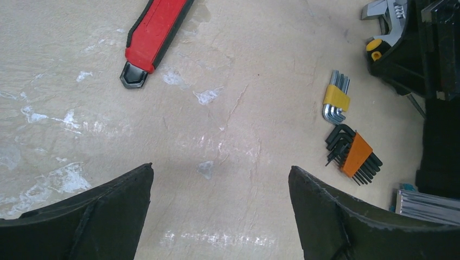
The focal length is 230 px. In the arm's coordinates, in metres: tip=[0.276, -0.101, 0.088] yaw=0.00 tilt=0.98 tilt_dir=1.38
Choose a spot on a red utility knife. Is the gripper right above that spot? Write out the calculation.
Red utility knife: at (157, 38)
Going straight down, the gripper lands at: (201, 166)
Gap right in the image ~ -0.044 m
Gap up in the image ~ 0.109 m
Image right, in the arm's axes = (cos(yaw), sin(yaw)) = (cos(0.00), sin(0.00)) = (1.000, 0.000)
Image up, in the arm's axes = (-sin(yaw), cos(yaw)) = (0.000, 1.000)
Move = gap right * image right + gap up * image up = -0.044 * (1.000, 0.000) + 0.109 * (0.000, 1.000) = (-0.044, 0.109) m
New position = tip + move = (0.276, -0.101) + (-0.044, 0.109) = (0.232, 0.008) m
Length of the move = sqrt((-0.044)**2 + 0.109**2) = 0.118 m
Lined up (within 0.02 m)? 0.118 >= 0.02, so no
